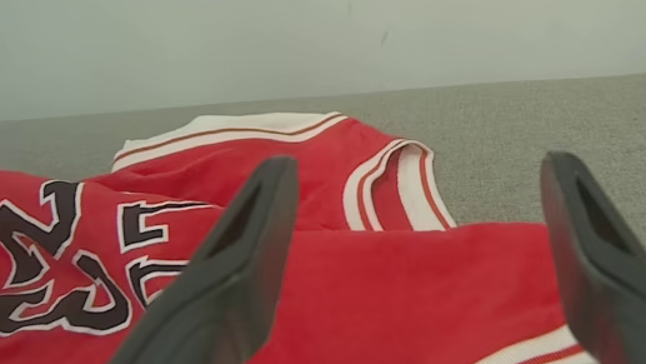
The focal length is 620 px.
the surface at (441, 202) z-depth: 294 mm
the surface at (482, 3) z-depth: 546 mm
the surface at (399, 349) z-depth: 214 mm
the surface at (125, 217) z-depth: 292 mm
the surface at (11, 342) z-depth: 272 mm
